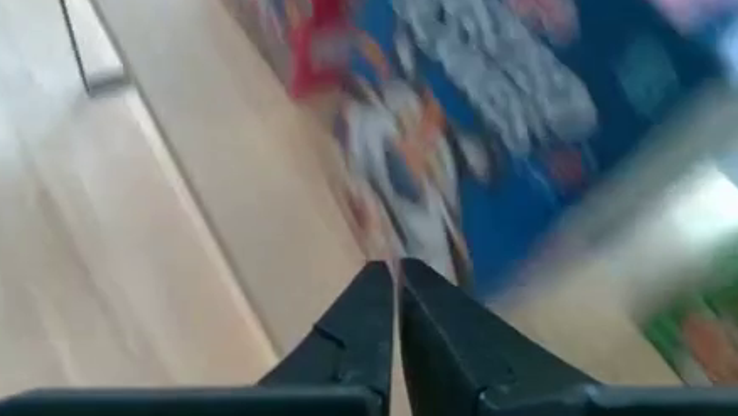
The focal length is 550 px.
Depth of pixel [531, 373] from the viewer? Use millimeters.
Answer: Approx. 64 millimeters.
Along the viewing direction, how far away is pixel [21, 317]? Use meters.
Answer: Approx. 0.282 meters.
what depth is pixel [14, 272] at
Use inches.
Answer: Approx. 11.5 inches.
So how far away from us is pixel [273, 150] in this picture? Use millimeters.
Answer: Approx. 193 millimeters.
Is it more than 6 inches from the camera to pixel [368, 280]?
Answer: No.
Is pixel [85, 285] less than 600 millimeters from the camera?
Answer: Yes.
